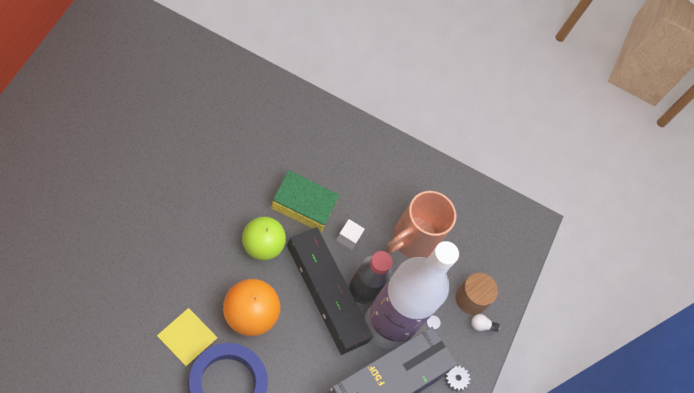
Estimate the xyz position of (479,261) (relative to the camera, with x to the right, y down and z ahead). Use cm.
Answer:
(20.8, 10.2, 157.1)

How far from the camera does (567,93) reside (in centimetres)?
283.2

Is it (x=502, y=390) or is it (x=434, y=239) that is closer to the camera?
(x=434, y=239)

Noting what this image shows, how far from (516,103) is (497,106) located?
0.190 ft

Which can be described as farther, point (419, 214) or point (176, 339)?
point (419, 214)

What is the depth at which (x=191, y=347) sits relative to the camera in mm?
1419

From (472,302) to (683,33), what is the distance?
56.20 inches

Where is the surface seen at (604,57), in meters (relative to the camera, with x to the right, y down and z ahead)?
(0.751, -0.405, 2.913)

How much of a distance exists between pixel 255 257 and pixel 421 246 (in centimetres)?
24.9

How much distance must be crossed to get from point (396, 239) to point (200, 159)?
1.091 ft

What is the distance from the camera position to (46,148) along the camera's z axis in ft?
4.92

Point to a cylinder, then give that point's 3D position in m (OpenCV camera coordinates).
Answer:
(476,293), at (0.194, 0.145, 1.495)

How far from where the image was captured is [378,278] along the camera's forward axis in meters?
1.42

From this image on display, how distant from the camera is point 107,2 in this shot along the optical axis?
162.7 centimetres

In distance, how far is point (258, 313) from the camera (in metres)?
1.39

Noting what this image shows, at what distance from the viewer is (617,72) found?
9.266ft

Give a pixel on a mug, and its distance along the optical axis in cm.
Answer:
(429, 219), 156.6 cm

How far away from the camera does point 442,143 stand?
267.9cm

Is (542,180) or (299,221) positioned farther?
(542,180)
